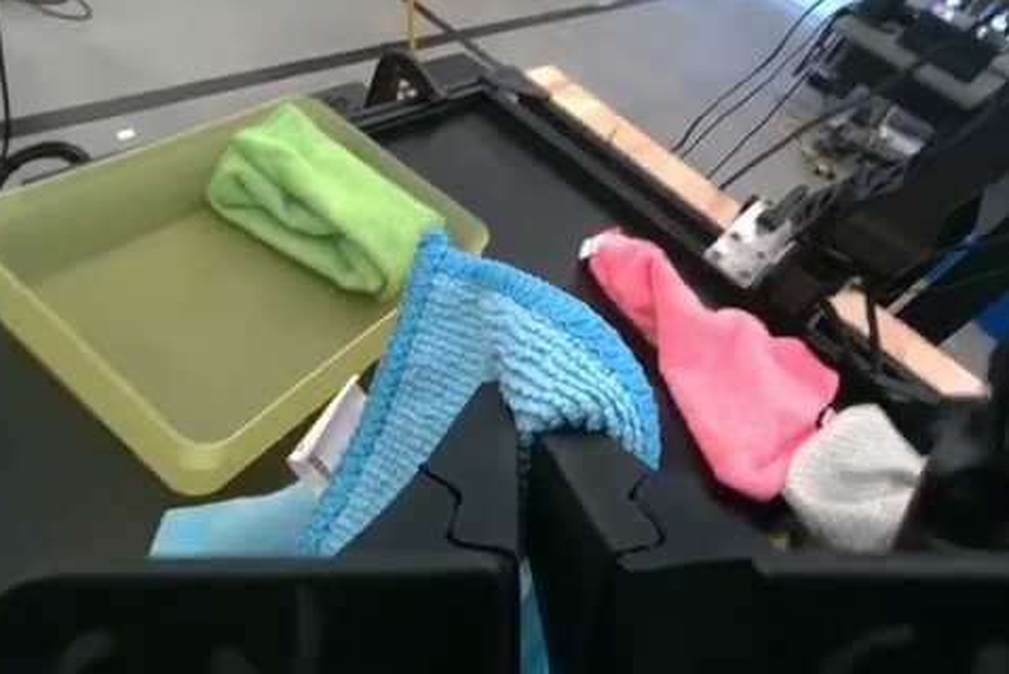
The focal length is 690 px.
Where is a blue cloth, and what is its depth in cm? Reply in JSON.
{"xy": [492, 326], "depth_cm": 10.6}
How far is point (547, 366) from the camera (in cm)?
9.5
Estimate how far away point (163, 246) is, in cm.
45.5
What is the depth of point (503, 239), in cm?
58.1
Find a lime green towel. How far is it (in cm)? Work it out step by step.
Pixel: (294, 189)
Opposite edges: (288, 254), (355, 157)
Size in the image = sqrt((355 - 288)**2 + (254 - 157)**2) = 118 px
Real size ~ 8.2 cm
Depth = focal length * real size / size in the image = 690 * 8.2 / 118 = 47.9 cm
